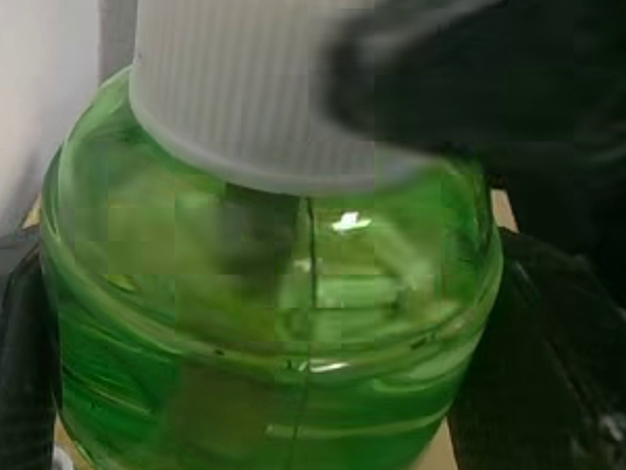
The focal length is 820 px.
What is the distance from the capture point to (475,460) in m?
0.082

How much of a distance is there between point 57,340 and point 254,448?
0.021 meters

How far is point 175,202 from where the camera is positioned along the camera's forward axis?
0.213 feet

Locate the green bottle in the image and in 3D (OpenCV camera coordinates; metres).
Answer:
(263, 344), at (-0.004, 0.009, 0.066)

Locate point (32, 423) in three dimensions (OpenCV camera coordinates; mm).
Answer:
(-25, 17, 70)

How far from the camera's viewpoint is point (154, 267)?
66 mm

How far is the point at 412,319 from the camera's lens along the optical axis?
70 mm

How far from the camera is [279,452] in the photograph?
0.238 feet

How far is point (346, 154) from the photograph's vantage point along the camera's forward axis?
62 mm

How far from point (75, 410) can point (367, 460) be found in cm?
2.7

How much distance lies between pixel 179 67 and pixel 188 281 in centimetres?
1.7

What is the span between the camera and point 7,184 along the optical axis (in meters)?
0.457

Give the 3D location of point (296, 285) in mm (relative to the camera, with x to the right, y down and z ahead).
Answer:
(-2, 4, 66)

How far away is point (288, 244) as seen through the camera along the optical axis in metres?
0.065
